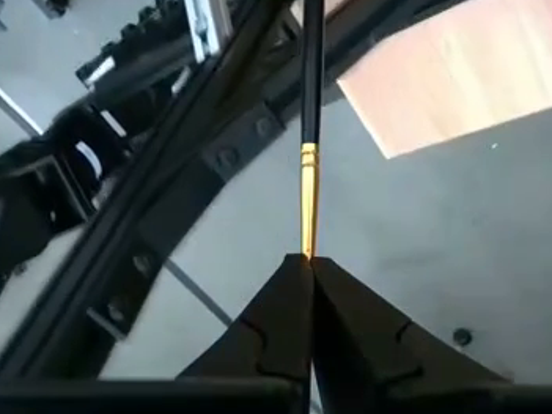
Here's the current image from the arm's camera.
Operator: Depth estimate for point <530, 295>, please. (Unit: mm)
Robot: 1781
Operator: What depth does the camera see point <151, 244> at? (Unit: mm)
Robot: 218
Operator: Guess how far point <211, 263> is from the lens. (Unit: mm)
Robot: 2245
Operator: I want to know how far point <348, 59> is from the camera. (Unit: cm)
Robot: 22.2
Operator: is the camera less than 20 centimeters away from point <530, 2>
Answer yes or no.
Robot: no
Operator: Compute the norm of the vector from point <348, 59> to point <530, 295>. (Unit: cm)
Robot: 180.9
